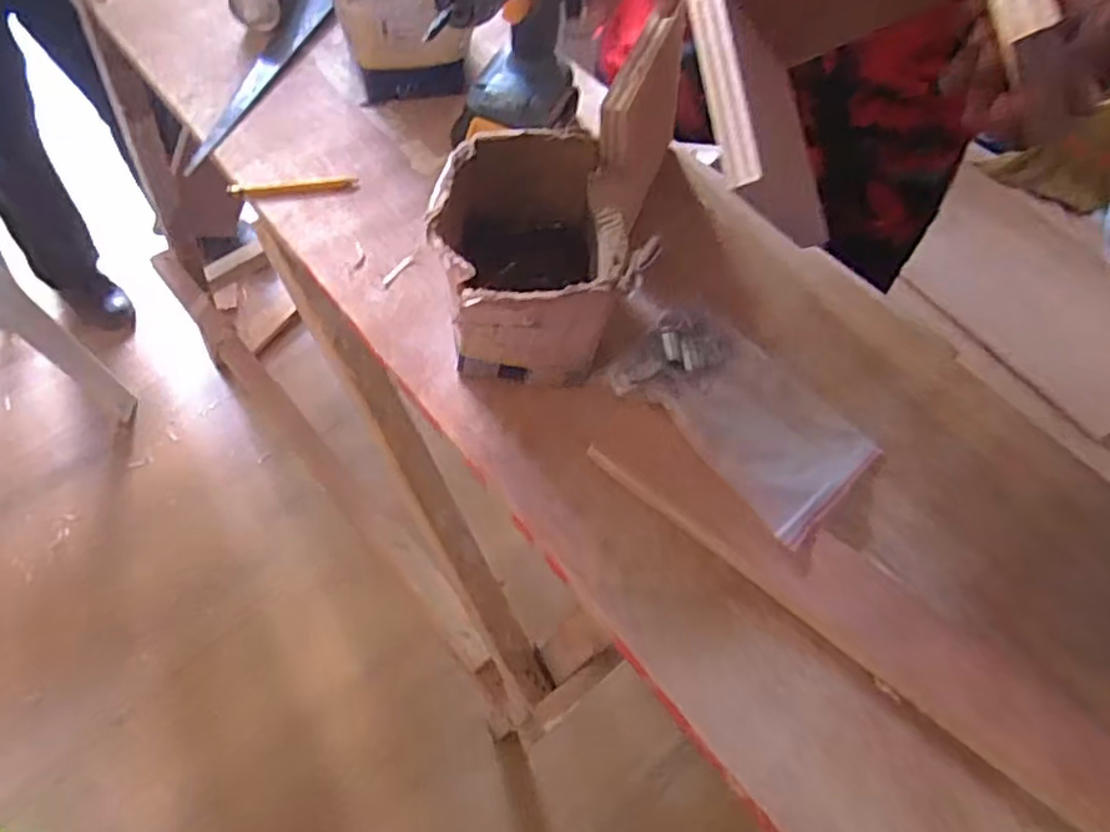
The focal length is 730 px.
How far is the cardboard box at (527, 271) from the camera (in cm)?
50.2
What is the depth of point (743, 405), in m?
0.480
